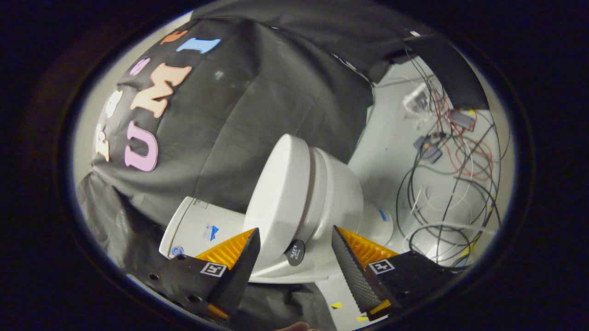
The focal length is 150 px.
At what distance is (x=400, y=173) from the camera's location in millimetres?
471

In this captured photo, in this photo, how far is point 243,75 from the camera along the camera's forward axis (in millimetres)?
595

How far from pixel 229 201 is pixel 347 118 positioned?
0.826 m

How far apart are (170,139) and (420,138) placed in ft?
3.784

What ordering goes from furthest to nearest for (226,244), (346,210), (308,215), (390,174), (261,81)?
(261,81), (390,174), (346,210), (308,215), (226,244)

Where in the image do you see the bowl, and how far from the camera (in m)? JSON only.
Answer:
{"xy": [343, 193], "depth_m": 0.234}

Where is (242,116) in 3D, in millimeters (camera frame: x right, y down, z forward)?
(-271, -313, 661)

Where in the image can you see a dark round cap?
[295, 251]

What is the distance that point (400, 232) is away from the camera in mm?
369

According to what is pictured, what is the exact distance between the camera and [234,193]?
747mm

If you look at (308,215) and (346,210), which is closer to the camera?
(308,215)

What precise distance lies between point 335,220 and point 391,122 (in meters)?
0.657

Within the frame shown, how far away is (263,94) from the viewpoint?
2.155ft

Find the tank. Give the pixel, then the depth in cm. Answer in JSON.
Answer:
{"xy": [197, 227], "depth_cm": 43.1}

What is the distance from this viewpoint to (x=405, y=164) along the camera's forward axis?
1.513 feet

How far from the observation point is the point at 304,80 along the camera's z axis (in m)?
0.666

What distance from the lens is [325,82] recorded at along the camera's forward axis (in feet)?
2.219

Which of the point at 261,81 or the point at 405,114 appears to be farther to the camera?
the point at 261,81

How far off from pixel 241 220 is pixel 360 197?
19.84 inches

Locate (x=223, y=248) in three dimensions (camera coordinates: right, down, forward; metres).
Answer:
(-0.060, 0.071, 0.096)
